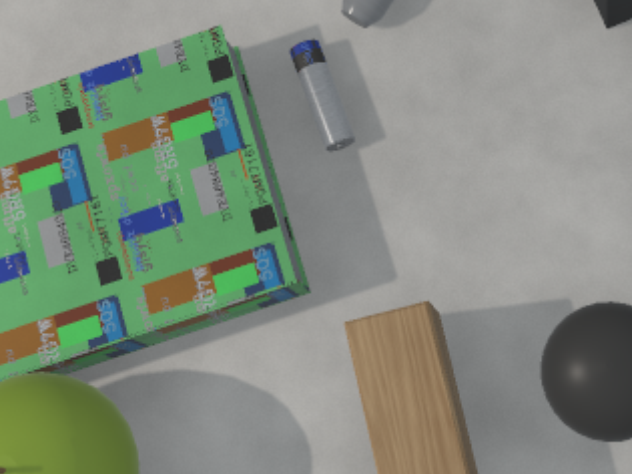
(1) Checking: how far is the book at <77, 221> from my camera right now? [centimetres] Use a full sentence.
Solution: The depth of the book at <77, 221> is 67.3 centimetres.
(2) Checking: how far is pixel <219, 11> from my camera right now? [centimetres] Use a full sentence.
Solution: The depth of pixel <219, 11> is 71.3 centimetres.
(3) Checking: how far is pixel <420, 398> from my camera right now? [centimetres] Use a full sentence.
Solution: The depth of pixel <420, 398> is 61.9 centimetres.
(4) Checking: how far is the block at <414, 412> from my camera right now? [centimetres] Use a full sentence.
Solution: The depth of the block at <414, 412> is 61.8 centimetres.
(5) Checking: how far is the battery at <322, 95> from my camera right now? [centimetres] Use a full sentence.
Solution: The depth of the battery at <322, 95> is 68.1 centimetres.
